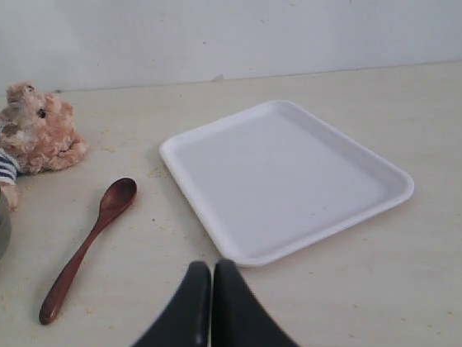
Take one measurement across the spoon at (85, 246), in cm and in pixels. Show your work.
True size ≈ 17.6 cm
Opposite edges: (38, 318), (130, 179)
Size in the image = √((130 − 38)² + (318 − 179)²) = 167 px
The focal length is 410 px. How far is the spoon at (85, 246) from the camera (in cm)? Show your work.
Distance from the camera = focal length × true size / size in the image = 410 × 17.6 / 167 = 43.2 cm
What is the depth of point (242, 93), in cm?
63.8
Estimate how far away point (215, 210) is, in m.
0.420
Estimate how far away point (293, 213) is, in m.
0.396
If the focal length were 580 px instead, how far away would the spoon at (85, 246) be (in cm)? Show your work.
Distance from the camera = focal length × true size / size in the image = 580 × 17.6 / 167 = 61.1 cm
